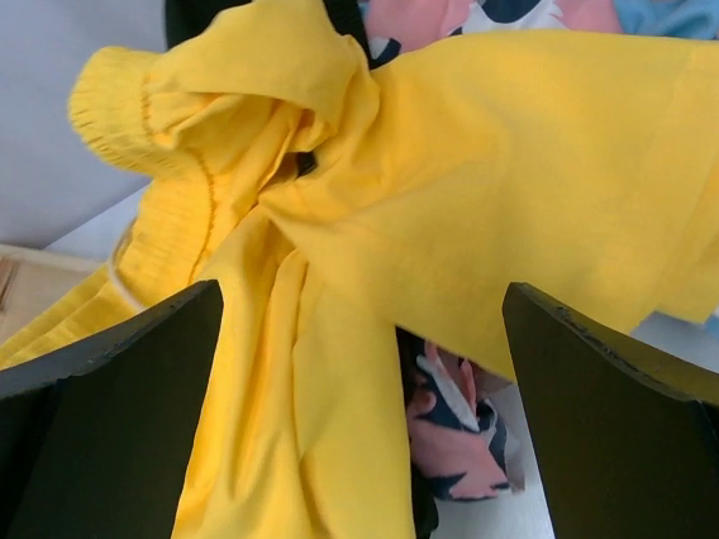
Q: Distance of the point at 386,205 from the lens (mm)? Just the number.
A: 246
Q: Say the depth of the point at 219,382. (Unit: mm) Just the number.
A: 262
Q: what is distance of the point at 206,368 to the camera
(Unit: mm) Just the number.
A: 138
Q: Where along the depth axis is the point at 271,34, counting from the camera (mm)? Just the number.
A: 247
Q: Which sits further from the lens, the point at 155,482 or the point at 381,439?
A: point at 381,439
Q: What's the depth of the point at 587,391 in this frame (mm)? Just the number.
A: 97
